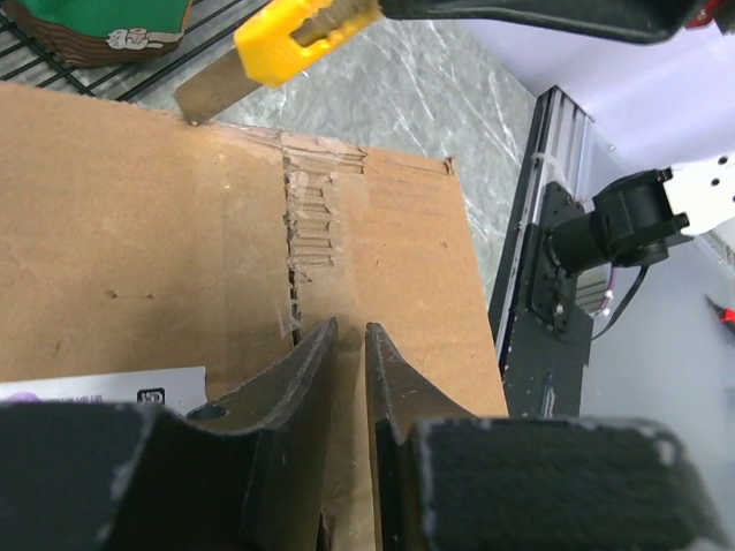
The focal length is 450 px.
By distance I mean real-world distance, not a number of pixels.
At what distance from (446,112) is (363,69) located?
0.371 ft

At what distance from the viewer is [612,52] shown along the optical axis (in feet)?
2.017

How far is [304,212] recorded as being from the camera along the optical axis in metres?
0.160

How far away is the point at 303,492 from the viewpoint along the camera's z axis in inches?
3.49

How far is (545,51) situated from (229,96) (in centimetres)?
63.0

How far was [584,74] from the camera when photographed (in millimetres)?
650

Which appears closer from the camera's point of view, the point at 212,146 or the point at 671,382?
the point at 212,146

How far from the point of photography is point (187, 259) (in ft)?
0.444

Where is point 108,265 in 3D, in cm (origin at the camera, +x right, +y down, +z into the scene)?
(-7.2, -0.3, 12.4)

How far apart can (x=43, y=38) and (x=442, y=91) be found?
39.3cm

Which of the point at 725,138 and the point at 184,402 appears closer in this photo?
the point at 184,402

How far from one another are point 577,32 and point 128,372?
0.151m

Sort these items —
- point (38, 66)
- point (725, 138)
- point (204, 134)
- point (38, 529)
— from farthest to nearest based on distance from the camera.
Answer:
point (725, 138) → point (38, 66) → point (204, 134) → point (38, 529)

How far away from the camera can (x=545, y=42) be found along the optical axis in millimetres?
618

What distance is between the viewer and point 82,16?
0.884 feet

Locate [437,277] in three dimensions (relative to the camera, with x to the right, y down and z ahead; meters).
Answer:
(0.028, 0.001, 0.185)

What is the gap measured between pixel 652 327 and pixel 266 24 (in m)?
0.683

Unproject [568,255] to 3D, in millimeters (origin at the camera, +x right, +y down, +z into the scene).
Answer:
(231, -23, 516)

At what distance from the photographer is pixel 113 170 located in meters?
0.129

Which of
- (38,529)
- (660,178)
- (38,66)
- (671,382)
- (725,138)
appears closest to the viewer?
(38,529)

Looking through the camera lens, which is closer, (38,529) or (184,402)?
(38,529)

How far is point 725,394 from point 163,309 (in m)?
0.850

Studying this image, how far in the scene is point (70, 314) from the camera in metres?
0.116
